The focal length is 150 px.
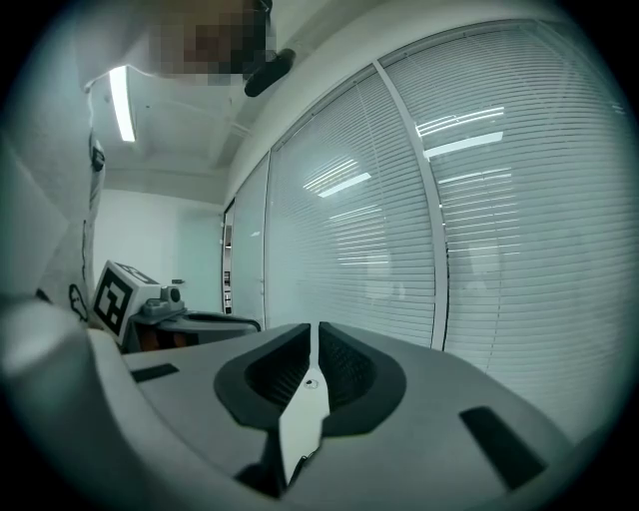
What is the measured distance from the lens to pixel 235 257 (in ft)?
5.698

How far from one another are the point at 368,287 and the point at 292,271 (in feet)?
1.560

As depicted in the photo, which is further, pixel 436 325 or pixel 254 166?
pixel 254 166

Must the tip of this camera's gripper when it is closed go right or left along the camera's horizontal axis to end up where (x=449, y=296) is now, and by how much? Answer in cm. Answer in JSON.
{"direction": "right", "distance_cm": 36.9}

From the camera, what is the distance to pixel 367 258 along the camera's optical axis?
542 millimetres

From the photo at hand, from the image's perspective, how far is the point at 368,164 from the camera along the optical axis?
0.545 metres

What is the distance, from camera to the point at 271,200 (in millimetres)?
1103

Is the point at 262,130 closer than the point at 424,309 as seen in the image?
No

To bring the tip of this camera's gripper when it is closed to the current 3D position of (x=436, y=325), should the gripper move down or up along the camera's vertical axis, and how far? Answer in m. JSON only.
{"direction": "down", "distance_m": 0.146}

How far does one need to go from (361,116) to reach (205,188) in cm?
333.9

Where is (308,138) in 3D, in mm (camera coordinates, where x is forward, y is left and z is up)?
(845, 78, 747)

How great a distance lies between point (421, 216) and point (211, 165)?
3.844m

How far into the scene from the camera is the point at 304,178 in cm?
83.8

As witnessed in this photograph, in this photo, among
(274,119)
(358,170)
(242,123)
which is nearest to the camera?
(358,170)

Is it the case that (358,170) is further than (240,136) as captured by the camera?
No

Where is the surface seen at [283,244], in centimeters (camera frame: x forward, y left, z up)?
(94.2, 23.5, 5.4)

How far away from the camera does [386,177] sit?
493 millimetres

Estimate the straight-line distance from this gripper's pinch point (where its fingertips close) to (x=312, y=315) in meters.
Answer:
0.676

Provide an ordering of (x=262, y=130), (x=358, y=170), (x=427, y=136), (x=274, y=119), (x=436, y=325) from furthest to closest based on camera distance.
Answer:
(x=262, y=130) → (x=274, y=119) → (x=358, y=170) → (x=427, y=136) → (x=436, y=325)

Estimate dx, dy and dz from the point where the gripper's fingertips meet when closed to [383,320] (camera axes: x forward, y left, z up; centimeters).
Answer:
(37.4, -23.2, -18.8)

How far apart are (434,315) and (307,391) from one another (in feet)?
1.858

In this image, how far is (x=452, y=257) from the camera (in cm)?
33.8

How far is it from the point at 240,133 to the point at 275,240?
220.0 centimetres

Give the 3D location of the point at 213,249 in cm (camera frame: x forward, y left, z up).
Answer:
(258.5, 208.1, 6.9)

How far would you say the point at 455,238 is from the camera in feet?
1.096

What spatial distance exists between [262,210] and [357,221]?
92.5 cm

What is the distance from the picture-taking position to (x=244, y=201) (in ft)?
5.381
